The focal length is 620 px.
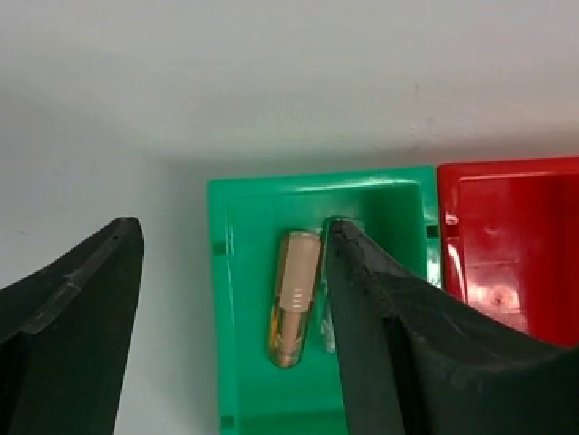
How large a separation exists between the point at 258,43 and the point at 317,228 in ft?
0.40

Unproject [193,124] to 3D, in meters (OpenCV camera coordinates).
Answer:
(-0.061, -0.059, 0.385)

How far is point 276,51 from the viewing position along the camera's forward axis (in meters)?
0.39

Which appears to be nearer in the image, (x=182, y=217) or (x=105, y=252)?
(x=105, y=252)

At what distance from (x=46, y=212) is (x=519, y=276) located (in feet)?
0.99

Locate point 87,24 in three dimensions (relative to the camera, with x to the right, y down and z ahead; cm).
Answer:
(-12.8, -12.2, 37.7)

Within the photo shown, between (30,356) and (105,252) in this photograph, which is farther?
(105,252)

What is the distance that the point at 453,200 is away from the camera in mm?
324

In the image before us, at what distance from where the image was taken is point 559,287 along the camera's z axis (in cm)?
40.8

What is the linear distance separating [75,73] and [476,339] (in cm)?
35.4

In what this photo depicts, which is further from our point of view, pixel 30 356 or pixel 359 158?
pixel 359 158

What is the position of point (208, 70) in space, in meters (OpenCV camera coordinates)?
(-0.052, -0.094, 0.385)

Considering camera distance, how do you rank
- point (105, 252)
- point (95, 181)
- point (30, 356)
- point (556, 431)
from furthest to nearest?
point (95, 181)
point (105, 252)
point (30, 356)
point (556, 431)

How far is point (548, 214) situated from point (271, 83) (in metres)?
0.20

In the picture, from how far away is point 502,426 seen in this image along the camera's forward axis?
2.04 inches

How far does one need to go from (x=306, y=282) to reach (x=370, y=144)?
0.316 feet

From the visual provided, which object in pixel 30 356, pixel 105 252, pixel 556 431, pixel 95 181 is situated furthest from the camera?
pixel 95 181

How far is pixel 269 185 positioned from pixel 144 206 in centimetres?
10.8

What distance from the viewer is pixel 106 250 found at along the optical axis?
12.0 cm

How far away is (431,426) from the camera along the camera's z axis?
0.208 feet

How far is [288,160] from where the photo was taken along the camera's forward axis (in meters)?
0.39

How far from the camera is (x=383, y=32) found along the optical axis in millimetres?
394

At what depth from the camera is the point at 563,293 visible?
40.7 cm
